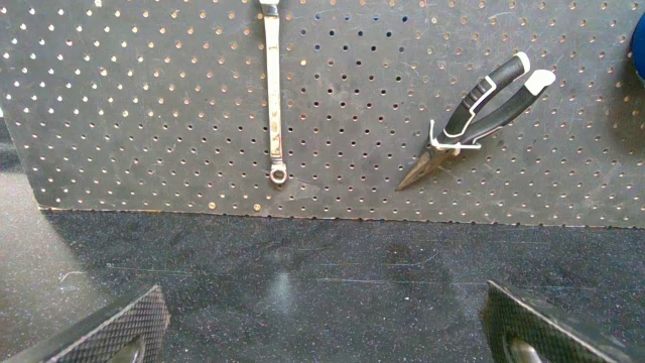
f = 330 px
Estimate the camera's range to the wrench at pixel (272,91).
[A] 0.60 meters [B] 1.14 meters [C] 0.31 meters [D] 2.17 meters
[C]
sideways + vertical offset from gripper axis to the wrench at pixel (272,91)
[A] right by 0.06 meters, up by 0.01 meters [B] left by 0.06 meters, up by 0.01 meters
[B]
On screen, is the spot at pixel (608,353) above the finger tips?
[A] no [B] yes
[A]
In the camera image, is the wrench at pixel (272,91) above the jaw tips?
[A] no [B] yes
[B]
